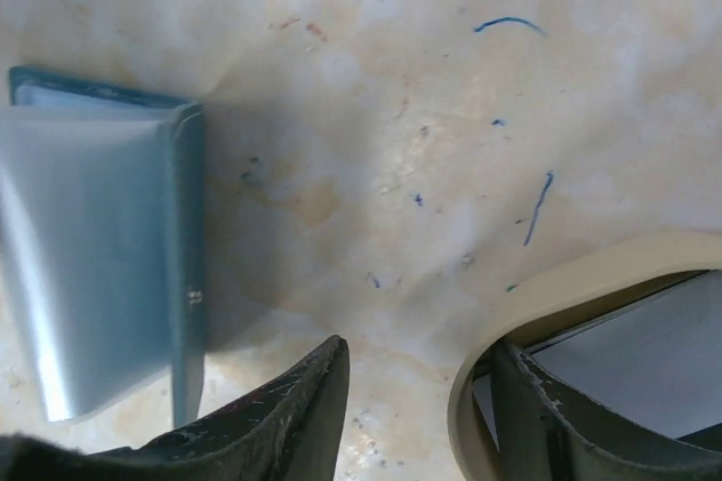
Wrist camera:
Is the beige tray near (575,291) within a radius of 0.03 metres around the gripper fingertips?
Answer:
no
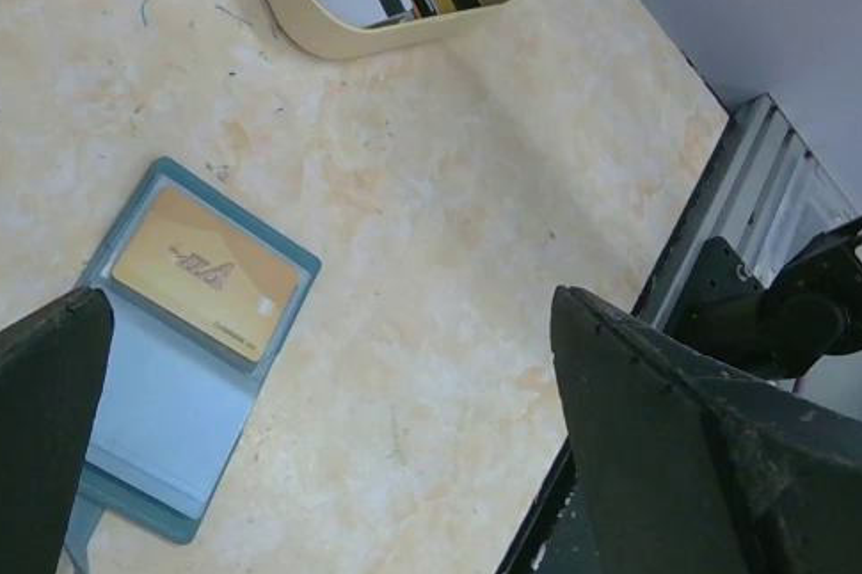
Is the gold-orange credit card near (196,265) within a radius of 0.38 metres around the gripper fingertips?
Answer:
yes
